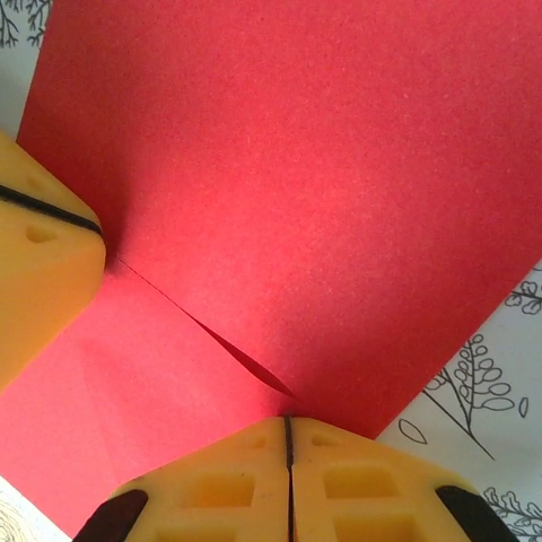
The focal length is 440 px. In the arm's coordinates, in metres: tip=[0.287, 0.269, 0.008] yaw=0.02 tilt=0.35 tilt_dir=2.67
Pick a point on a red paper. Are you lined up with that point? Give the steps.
Red paper: at (338, 177)
Where the gripper would land: (290, 438)
Error right in the picture ~ 0.010 m
Error up in the picture ~ 0.054 m
Picture right, in the arm's axes = (cos(yaw), sin(yaw)) = (cos(0.02), sin(0.02)) = (1.000, 0.020)
Picture up, in the arm's axes = (-sin(yaw), cos(yaw)) = (-0.020, 1.000)
Move = error right * picture right + error up * picture up = 0.010 * (1.000, 0.020) + 0.054 * (-0.020, 1.000) = (0.009, 0.054) m
New position = tip + move = (0.287, 0.269) + (0.009, 0.054) = (0.296, 0.323) m
Distance to move = sqrt(0.009**2 + 0.054**2) = 0.055 m
Lined up (within 0.02 m)? 0.055 >= 0.02, so no
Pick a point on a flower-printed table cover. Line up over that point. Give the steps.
Flower-printed table cover: at (533, 412)
Where the gripper would land: (290, 438)
Error right in the picture ~ 0.044 m
Error up in the picture ~ 0.015 m
Picture right, in the arm's axes = (cos(yaw), sin(yaw)) = (cos(0.02), sin(0.02)) = (1.000, 0.020)
Picture up, in the arm's axes = (-sin(yaw), cos(yaw)) = (-0.020, 1.000)
Move = error right * picture right + error up * picture up = 0.044 * (1.000, 0.020) + 0.015 * (-0.020, 1.000) = (0.044, 0.016) m
New position = tip + move = (0.287, 0.269) + (0.044, 0.016) = (0.331, 0.285) m
Distance to move = sqrt(0.044**2 + 0.016**2) = 0.047 m
Lined up to begin with (within 0.02 m)? 0.047 >= 0.02, so no
